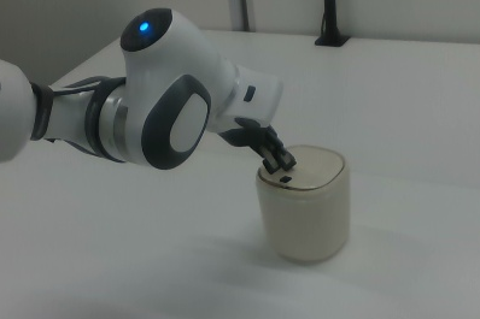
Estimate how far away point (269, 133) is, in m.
1.00
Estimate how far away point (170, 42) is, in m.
0.81
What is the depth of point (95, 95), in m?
0.87
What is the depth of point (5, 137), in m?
0.66
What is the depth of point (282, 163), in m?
0.99
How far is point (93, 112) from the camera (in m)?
0.86
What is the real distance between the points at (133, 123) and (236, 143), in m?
0.20
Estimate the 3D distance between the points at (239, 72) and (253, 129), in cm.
8.3
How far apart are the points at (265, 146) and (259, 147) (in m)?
0.008
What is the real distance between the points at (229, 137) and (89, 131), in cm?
19.2
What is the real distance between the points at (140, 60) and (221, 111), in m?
0.13
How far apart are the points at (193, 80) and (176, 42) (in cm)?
4.9
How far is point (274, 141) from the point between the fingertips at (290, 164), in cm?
8.8
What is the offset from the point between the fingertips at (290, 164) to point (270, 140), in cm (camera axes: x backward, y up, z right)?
8.2, 3.0, -3.4
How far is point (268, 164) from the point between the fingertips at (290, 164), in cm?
9.7
